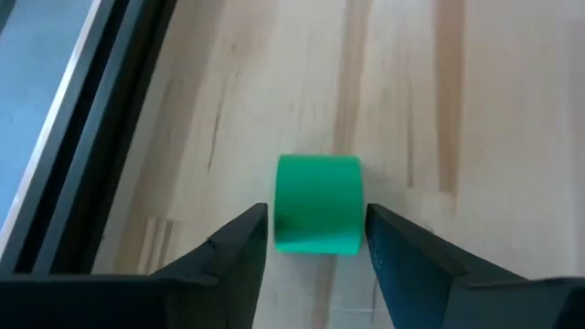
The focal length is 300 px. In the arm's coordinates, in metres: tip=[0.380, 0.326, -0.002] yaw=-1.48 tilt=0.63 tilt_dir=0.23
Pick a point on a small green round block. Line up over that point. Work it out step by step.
Small green round block: at (320, 193)
Where the gripper would land: (321, 218)
Offset right in the image ≈ 0.000 m
Offset up in the image ≈ 0.008 m
Image right, in the arm's axes = (cos(yaw), sin(yaw)) = (cos(-1.48), sin(-1.48)) = (0.091, -0.996)
Image up, in the arm's axes = (-sin(yaw), cos(yaw)) = (0.996, 0.091)
Move = offset right * image right + offset up * image up = 0.000 * (0.091, -0.996) + 0.008 * (0.996, 0.091) = (0.008, 0.001) m
Target = tip + move = (0.380, 0.326) + (0.008, 0.001) = (0.388, 0.327) m
Length of the move = sqrt(0.008^2 + 0.001^2) = 0.008 m
Lined up before the move (within 0.02 m)? 0.008 < 0.02, so yes
